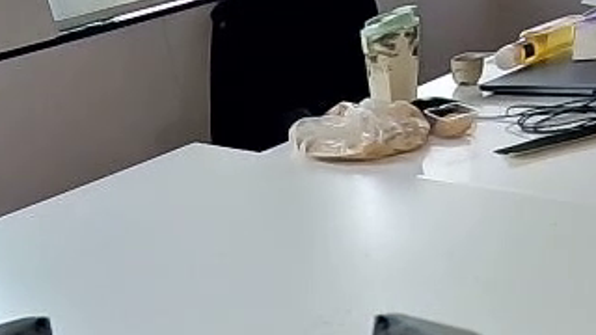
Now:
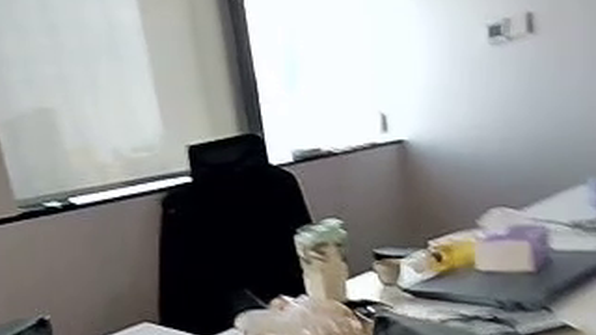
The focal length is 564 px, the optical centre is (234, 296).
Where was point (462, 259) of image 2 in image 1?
[558, 49]
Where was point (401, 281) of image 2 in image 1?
[481, 80]
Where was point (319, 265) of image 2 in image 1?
[385, 61]
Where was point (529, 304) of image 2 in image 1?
out of view
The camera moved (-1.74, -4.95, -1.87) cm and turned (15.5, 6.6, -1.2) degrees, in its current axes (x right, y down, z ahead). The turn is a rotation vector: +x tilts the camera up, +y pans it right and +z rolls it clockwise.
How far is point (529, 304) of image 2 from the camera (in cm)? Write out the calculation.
In image 1: out of view, so can't triangulate
Depth ~ 77.8 cm
